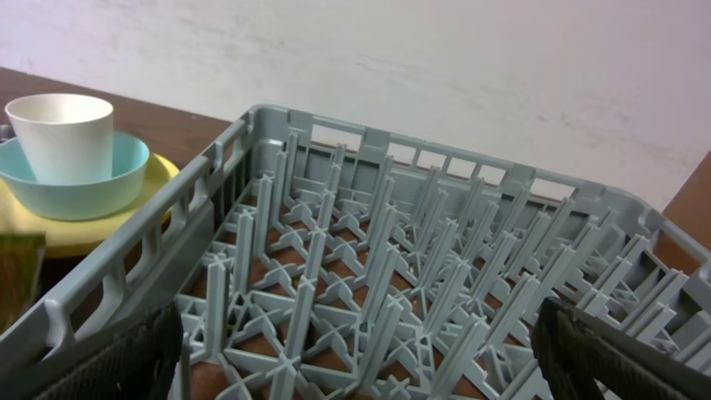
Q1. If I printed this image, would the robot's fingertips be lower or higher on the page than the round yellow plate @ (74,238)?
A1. Lower

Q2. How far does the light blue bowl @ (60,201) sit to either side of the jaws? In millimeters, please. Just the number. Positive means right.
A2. -248

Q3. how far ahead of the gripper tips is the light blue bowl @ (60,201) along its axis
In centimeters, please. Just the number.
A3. 19.9

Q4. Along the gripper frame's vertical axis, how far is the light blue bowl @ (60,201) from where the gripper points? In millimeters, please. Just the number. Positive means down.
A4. 56

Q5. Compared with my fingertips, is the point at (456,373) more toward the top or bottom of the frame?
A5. Bottom

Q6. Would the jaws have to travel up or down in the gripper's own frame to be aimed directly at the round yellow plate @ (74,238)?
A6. down

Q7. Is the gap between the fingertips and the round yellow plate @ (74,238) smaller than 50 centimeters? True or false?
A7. True

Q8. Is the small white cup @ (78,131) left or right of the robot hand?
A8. left

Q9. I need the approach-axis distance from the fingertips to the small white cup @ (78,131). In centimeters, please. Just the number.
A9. 22.6

